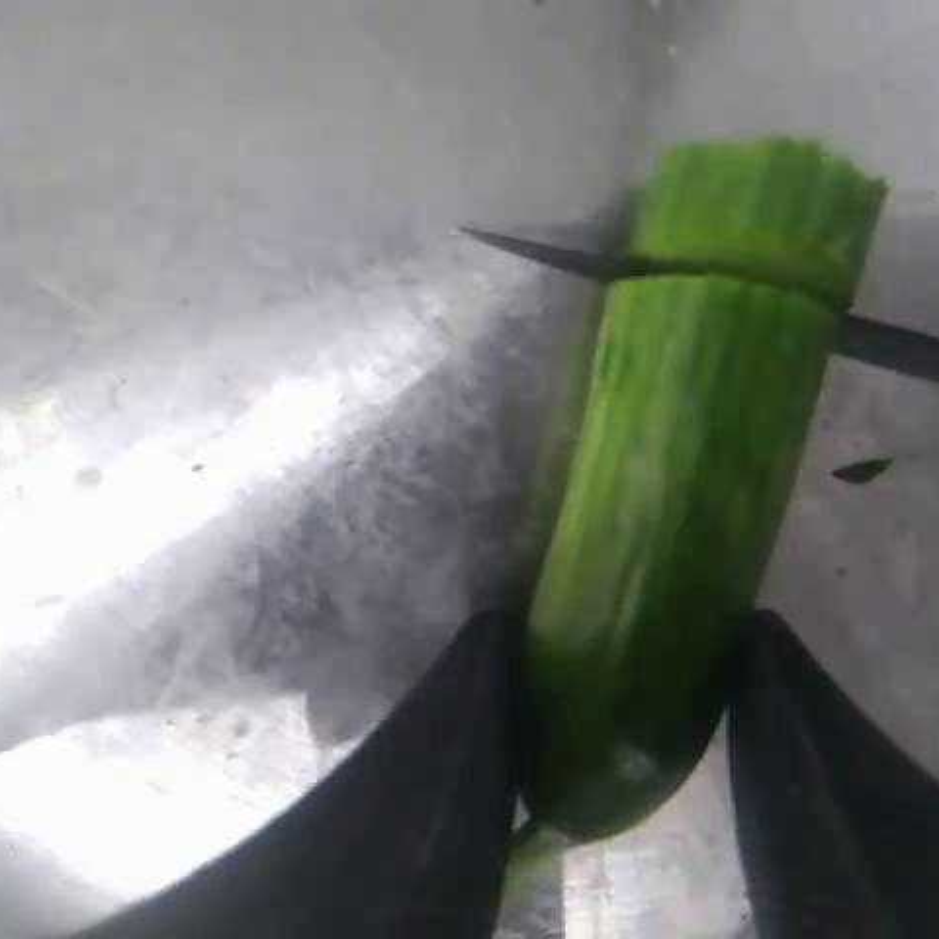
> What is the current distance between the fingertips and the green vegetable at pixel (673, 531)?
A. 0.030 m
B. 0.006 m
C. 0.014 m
A. 0.030 m
